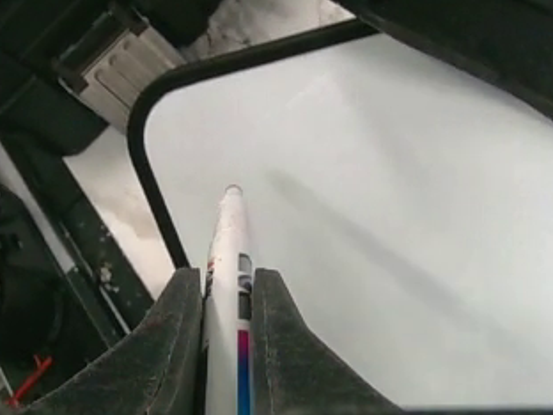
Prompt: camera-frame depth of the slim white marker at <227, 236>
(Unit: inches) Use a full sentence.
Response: The slim white marker at <227, 236> has a depth from the camera of 6.1 in.

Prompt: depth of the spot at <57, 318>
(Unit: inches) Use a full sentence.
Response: The spot at <57, 318> has a depth from the camera of 17.9 in.

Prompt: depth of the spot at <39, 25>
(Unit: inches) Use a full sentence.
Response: The spot at <39, 25> has a depth from the camera of 15.2 in.

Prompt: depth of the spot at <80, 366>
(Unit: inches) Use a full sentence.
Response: The spot at <80, 366> has a depth from the camera of 17.8 in.

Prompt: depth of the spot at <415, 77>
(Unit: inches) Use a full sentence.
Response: The spot at <415, 77> has a depth from the camera of 7.9 in.

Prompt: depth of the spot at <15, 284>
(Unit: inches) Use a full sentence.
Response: The spot at <15, 284> has a depth from the camera of 16.7 in.

